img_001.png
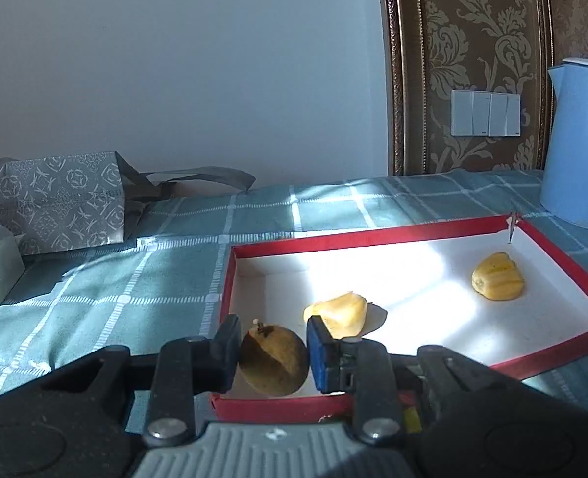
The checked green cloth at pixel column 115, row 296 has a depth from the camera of 33 cm.
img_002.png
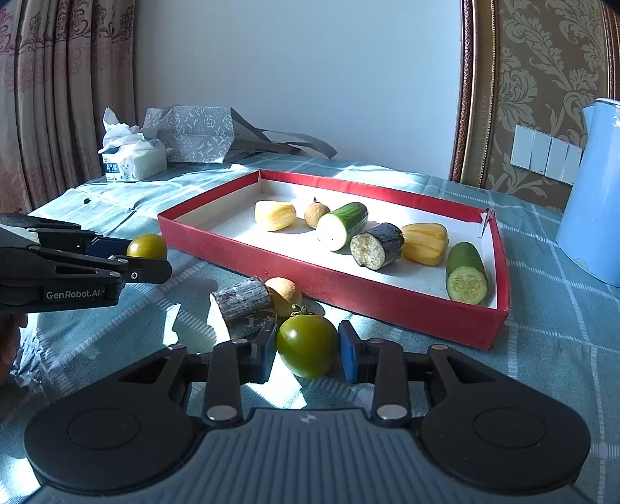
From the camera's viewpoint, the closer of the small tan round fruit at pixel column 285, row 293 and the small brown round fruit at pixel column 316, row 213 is the small tan round fruit.
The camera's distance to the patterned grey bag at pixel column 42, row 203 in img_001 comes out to 40 cm.
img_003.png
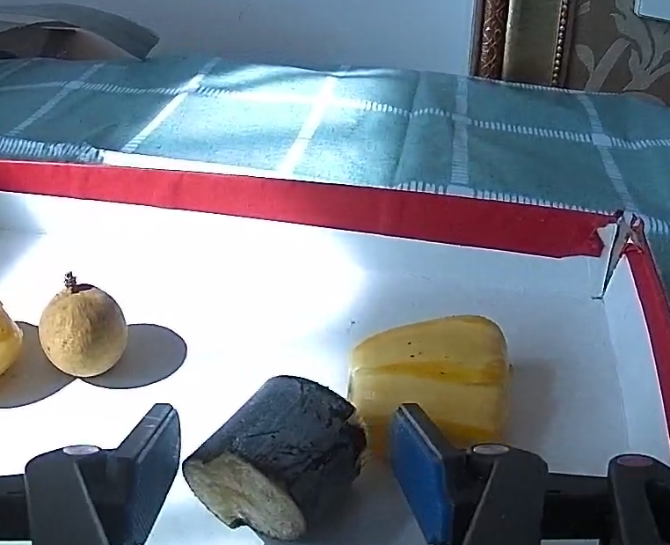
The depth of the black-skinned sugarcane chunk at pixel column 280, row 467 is 15 cm.
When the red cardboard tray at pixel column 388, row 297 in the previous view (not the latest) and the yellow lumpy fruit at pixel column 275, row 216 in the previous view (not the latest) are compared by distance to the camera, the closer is the red cardboard tray.
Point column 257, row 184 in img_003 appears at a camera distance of 26 cm.
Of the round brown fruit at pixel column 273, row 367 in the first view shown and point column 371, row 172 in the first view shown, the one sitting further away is point column 371, row 172 in the first view shown.
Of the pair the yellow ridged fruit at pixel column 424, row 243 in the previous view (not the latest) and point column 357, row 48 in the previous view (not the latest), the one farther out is point column 357, row 48 in the previous view (not the latest).
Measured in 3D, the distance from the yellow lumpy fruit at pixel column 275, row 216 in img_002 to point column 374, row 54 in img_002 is 56 cm.
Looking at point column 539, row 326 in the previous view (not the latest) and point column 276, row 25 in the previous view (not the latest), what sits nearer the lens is point column 539, row 326 in the previous view (not the latest).
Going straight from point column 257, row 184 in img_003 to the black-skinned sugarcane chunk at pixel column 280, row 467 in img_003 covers 14 cm.
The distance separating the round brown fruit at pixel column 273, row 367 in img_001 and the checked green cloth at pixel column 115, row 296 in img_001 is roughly 27 cm.
